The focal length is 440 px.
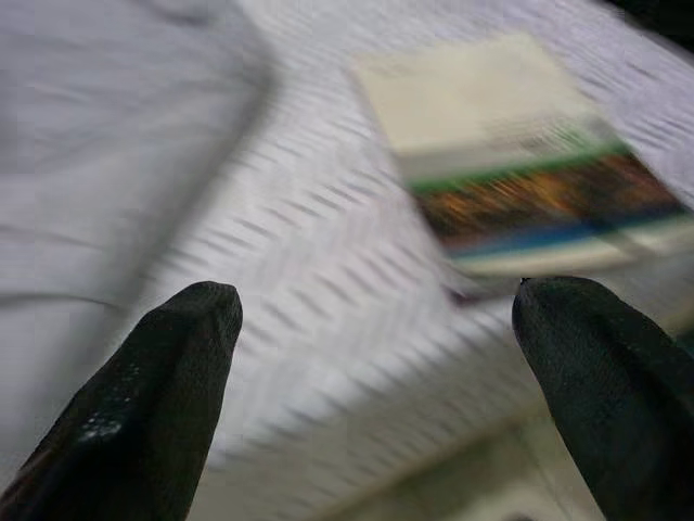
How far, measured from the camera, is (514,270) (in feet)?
1.02

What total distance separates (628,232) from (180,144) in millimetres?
345

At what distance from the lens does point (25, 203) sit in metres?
0.28

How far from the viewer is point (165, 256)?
30.2 cm

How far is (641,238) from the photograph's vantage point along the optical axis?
333 mm

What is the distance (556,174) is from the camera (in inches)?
13.82

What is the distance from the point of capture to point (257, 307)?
28.6cm

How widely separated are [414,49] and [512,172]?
0.633 feet

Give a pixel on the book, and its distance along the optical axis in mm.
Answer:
(509, 164), 357 mm

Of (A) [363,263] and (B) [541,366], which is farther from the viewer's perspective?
(A) [363,263]

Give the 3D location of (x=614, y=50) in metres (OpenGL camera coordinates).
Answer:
(0.275, 0.219, -0.454)

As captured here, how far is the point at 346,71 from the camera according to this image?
43.5 cm

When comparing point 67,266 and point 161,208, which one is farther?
point 161,208

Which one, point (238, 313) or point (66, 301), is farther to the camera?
point (66, 301)

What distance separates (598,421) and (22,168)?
0.36m

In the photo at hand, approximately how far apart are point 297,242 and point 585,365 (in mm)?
252

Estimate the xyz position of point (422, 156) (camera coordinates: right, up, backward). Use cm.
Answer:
(5.8, 8.5, -36.1)

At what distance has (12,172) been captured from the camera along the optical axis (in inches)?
11.76
